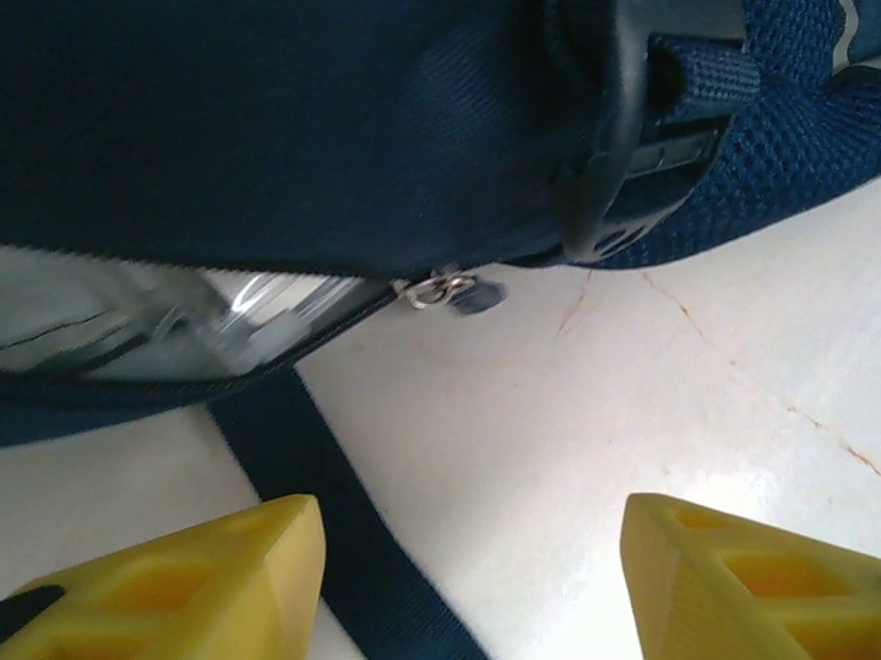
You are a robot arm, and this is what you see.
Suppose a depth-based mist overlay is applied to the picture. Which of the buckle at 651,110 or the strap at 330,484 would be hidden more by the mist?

the strap

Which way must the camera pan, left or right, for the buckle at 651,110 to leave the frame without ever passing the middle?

left

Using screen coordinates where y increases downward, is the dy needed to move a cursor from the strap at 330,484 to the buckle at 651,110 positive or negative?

negative

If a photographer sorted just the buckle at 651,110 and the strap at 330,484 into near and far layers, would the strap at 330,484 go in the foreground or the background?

the background

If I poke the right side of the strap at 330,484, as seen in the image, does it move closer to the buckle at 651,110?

no

